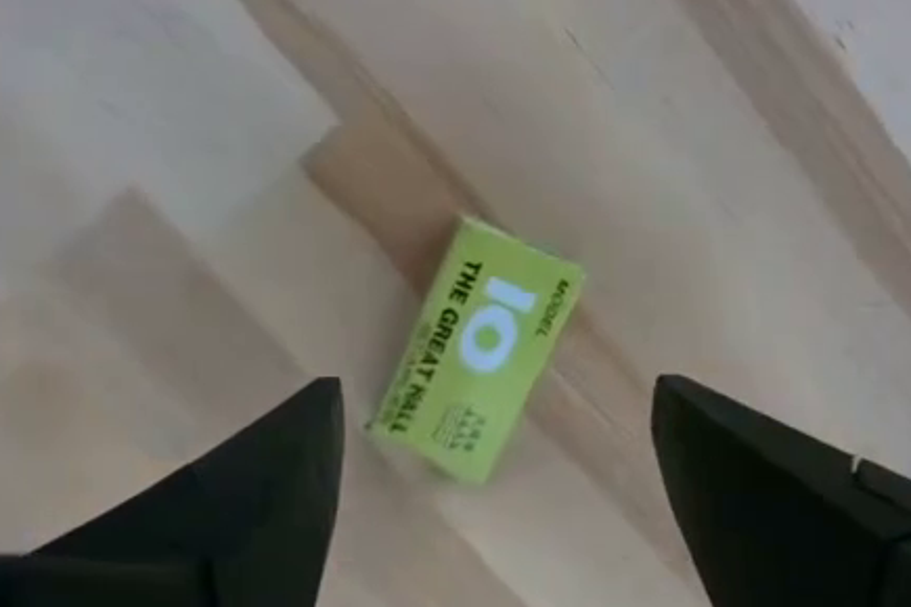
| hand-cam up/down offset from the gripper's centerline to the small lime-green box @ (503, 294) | up by 7 mm |
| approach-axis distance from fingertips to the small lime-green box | 38 mm |
